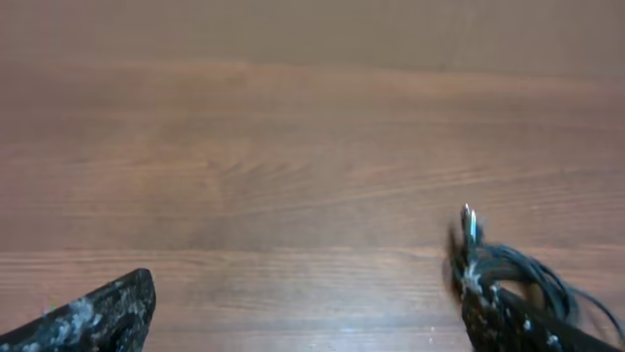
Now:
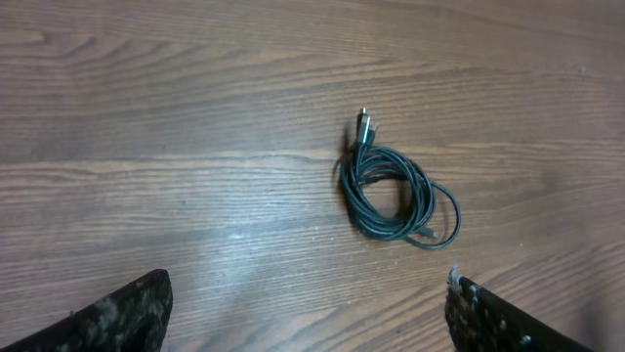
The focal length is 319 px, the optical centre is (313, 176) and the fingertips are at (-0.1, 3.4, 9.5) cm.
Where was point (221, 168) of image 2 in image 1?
[332, 261]
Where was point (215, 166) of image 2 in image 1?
[326, 259]
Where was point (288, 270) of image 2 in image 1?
out of view
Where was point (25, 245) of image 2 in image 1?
[168, 318]
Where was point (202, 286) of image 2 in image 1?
out of view
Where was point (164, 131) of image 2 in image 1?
[284, 228]
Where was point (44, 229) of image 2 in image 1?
[183, 305]
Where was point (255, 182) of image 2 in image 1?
[364, 276]
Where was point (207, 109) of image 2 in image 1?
[319, 211]
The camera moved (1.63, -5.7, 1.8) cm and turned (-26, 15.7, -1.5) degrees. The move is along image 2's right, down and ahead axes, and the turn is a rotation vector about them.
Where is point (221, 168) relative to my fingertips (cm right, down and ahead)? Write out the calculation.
Same point in image 1: (332, 261)
Lens distortion: small
Without the rotation = (332, 261) rotated by (26, -15.7, 1.5) degrees = (242, 112)
Shift in y = 112 - 168 = -56 px
Pixels from centre = 112 - 176 = -64 px
Depth = (focal length * move down - pixels from centre * move ahead) / shift = (319 * (-5.7) - (-64) * 1.8) / (-56) = (-1818.3 - (-115.2)) / (-56) = -1703.1 / (-56) = 30.4 cm
Right of the camera = (x - centre x) * depth / focal length = (221 - 313) * 30.4 / 319 = -8.8 cm
Down from the camera = (y - centre y) * depth / focal length = (168 - 176) * 30.4 / 319 = -0.8 cm
Offset = (right, down, depth) - fingertips = (-8.8, -0.8, 30.4) - (-0.1, 3.4, 9.5) = (-8.7, -4.2, 20.9) cm
Between the fingers? no
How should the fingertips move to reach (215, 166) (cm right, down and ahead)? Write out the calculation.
Same point in image 1: (326, 259)
Lens distortion: small
Without the rotation = (326, 259) rotated by (26, -15.7, 1.5) degrees = (236, 110)
Shift in y = 110 - 166 = -56 px
Pixels from centre = 110 - 176 = -66 px
Depth = (focal length * move down - pixels from centre * move ahead) / shift = (319 * (-5.7) - (-66) * 1.8) / (-56) = (-1818.3 - (-118.8)) / (-56) = -1699.5 / (-56) = 30.3 cm
Right of the camera = (x - centre x) * depth / focal length = (215 - 313) * 30.3 / 319 = -9.3 cm
Down from the camera = (y - centre y) * depth / focal length = (166 - 176) * 30.3 / 319 = -0.9 cm
Offset = (right, down, depth) - fingertips = (-9.3, -0.9, 30.3) - (-0.1, 3.4, 9.5) = (-9.2, -4.3, 20.8) cm
Between the fingers? no
